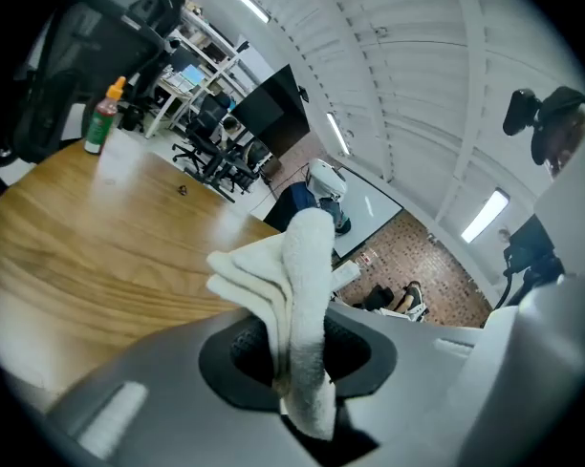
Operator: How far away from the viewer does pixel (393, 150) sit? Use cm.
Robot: around 235.4 cm
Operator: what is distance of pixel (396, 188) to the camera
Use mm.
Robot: around 2968 mm
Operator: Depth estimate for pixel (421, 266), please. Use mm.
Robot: around 2134 mm
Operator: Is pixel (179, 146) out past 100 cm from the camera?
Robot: yes
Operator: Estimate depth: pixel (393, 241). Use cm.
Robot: around 261.5 cm
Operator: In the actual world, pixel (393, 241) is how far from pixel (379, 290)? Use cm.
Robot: around 111.4 cm
